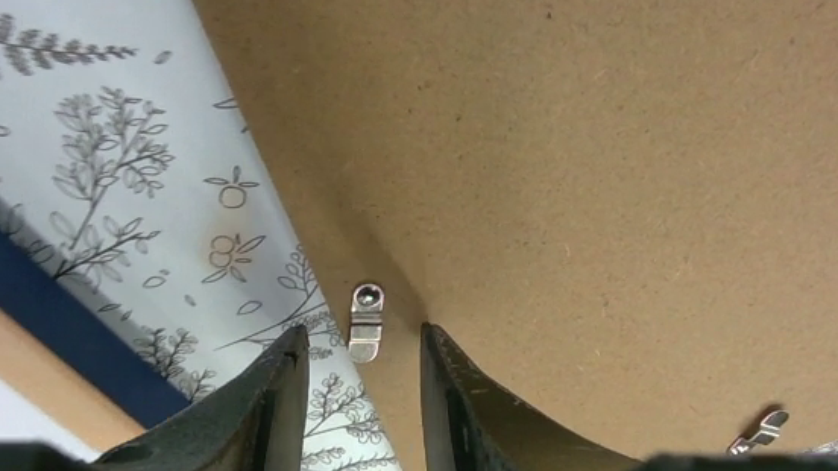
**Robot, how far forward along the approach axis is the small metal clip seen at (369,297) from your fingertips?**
8 millimetres.

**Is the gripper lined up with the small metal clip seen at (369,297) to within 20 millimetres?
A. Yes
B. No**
A

